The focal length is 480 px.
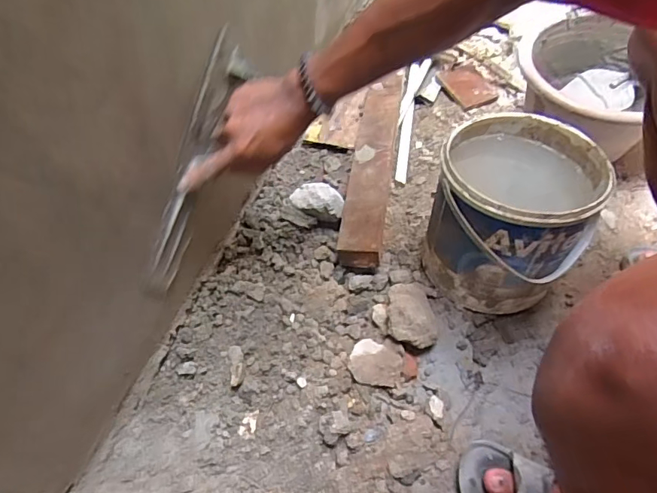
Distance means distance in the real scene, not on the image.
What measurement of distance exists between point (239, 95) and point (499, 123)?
1.083ft

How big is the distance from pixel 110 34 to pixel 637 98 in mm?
751

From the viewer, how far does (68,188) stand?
35.7 centimetres

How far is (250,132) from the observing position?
0.500 meters

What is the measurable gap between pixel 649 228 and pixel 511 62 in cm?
41.7

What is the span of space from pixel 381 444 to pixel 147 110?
42.7 cm

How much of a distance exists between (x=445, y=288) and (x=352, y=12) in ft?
2.105

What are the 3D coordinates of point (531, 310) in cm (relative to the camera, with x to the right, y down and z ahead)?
(26.7, 8.5, 65.9)

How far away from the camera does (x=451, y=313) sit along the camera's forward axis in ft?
2.153

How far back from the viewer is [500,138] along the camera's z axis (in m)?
0.635

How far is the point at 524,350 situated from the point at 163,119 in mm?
515

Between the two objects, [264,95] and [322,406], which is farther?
[322,406]

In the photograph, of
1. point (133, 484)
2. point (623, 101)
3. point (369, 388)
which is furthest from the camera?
point (623, 101)

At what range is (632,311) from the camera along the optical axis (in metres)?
0.206

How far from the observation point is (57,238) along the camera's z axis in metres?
0.359

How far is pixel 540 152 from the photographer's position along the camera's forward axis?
2.029ft

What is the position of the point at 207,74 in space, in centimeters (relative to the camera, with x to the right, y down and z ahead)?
(-13.1, -18.5, 51.0)

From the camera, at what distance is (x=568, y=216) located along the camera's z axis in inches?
20.12

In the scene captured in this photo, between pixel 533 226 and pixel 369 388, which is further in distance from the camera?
pixel 369 388

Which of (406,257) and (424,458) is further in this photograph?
(406,257)

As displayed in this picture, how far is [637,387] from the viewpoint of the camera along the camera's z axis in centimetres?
19.3

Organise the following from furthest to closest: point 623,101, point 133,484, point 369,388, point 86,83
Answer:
point 623,101 > point 369,388 > point 133,484 > point 86,83

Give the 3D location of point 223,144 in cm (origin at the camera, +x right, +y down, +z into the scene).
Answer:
(-11.6, -11.1, 52.0)
